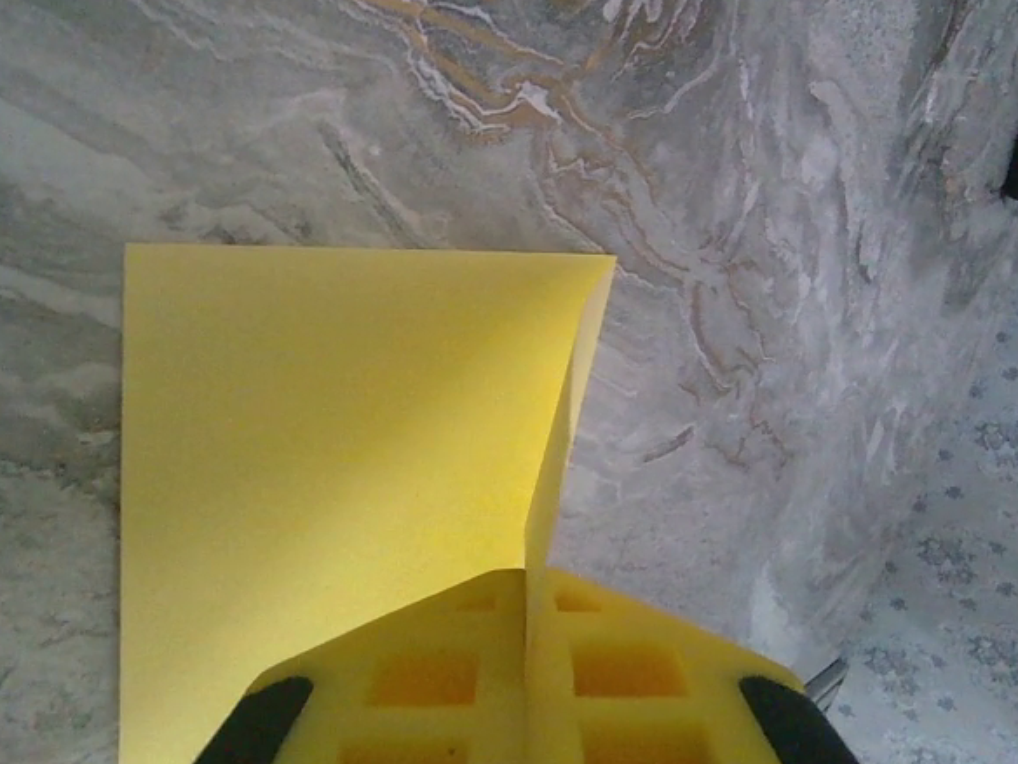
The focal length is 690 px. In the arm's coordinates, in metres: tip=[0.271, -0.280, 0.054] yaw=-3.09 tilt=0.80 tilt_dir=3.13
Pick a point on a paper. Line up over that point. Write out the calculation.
Paper: at (339, 410)
Spot straight below the gripper: (366, 487)
Gap right in the picture ≈ -0.002 m
Gap up in the picture ≈ 0.016 m
Picture right, in the arm's axes = (cos(yaw), sin(yaw)) = (cos(-3.09), sin(-3.09)) = (-0.999, -0.052)
Picture up, in the arm's axes = (-sin(yaw), cos(yaw)) = (0.052, -0.999)
Move = gap right × picture right + gap up × picture up = -0.002 × (-0.999, -0.052) + 0.016 × (0.052, -0.999) = (0.003, -0.016) m
Goal = tip + move = (0.271, -0.280) + (0.003, -0.016) = (0.274, -0.296) m
Length of the move = √(0.003² + (-0.016)²) = 0.016 m
Lined up to begin with (within 0.02 m)? 0.016 < 0.02, so yes
